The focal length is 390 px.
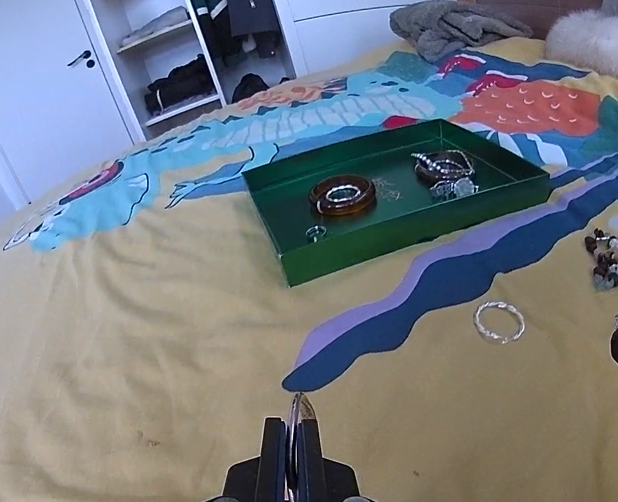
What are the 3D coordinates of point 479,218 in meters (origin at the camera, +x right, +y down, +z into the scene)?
(0.163, -0.036, 0.354)

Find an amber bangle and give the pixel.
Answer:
(343, 196)

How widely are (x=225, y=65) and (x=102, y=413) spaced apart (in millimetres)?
1696

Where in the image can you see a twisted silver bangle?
(499, 322)

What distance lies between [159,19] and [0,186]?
4.815ft

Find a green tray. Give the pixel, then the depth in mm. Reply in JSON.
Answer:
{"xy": [405, 226], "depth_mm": 338}

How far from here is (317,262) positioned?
33.2 cm

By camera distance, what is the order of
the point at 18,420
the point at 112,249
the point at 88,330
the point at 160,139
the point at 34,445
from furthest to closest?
1. the point at 160,139
2. the point at 112,249
3. the point at 88,330
4. the point at 18,420
5. the point at 34,445

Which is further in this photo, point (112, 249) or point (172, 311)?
point (112, 249)

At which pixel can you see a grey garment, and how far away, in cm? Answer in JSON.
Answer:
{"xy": [457, 27], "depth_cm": 80.4}

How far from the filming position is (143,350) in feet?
1.022

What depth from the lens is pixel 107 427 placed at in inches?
9.66

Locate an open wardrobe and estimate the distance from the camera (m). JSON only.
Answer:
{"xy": [186, 7], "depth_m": 1.412}

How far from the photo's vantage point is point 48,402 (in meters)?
0.278

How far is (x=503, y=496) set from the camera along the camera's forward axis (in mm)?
159

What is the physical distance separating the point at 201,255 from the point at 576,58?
26.83 inches

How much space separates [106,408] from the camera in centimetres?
26.1

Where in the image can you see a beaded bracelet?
[608,258]

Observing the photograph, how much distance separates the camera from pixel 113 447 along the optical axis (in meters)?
0.230

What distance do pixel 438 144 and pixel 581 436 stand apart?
443mm

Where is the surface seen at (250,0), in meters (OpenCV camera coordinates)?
(-0.216, -1.045, 1.368)

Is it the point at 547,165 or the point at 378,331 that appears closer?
the point at 378,331

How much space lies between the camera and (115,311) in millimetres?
366
